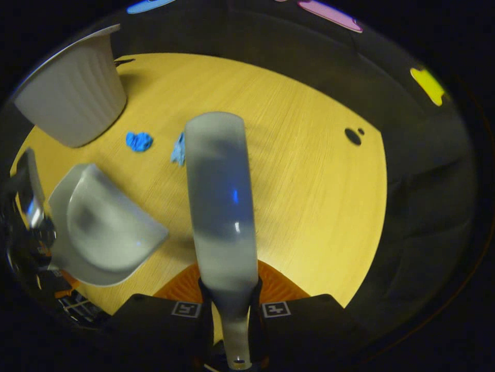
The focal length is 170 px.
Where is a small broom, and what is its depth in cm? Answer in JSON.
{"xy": [219, 196], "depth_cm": 8.4}
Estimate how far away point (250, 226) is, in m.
0.088
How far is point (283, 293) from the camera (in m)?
0.078
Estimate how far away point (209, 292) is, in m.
0.088
